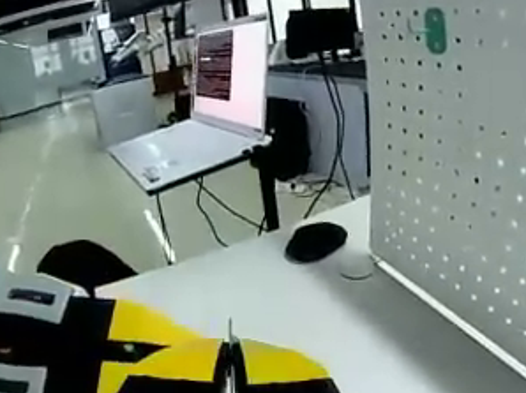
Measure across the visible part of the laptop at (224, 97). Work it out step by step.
Actual size ≈ 34.6 cm
Opposite edges: (153, 191), (267, 42)
Size in pixels = √((267 − 153)² + (191 − 42)²) = 188 px
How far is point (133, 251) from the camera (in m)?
2.200
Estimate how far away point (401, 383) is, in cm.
29.4
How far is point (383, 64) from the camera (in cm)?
38.2
